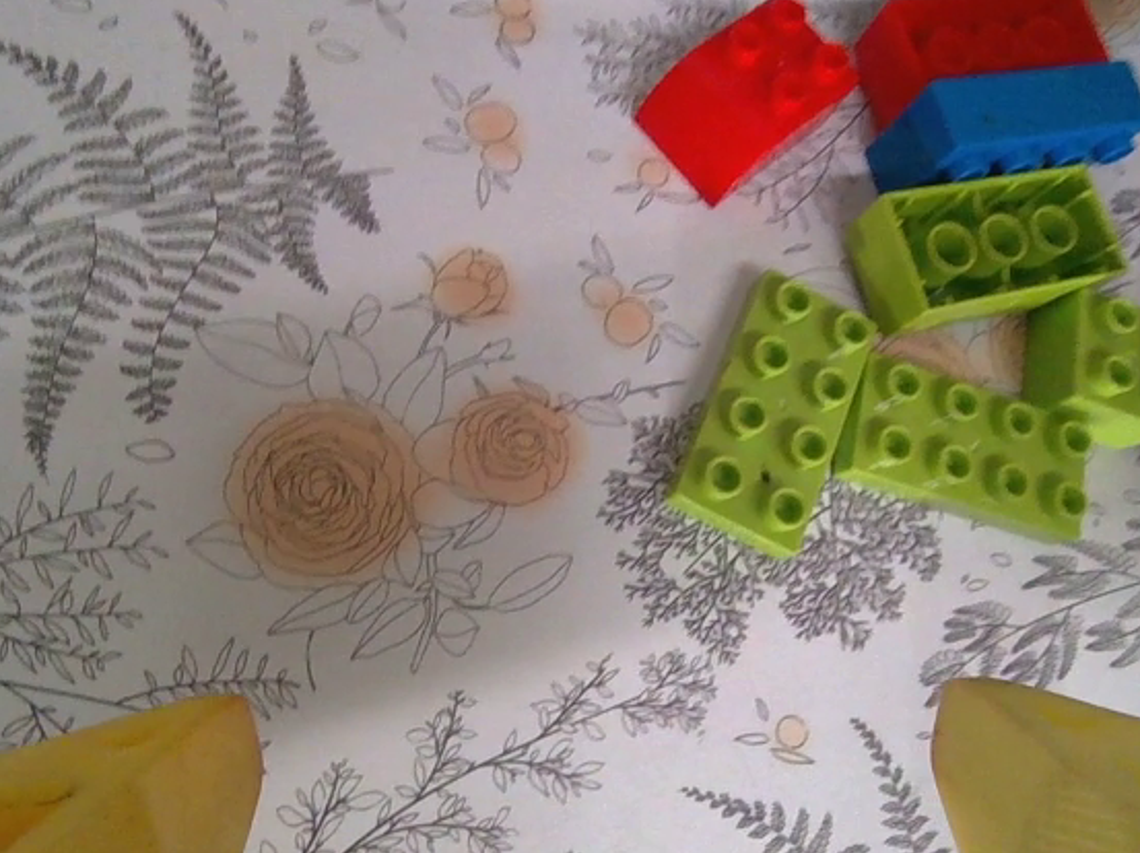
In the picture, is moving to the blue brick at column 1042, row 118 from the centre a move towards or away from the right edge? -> towards
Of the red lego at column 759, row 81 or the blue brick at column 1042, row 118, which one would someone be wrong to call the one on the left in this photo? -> the blue brick
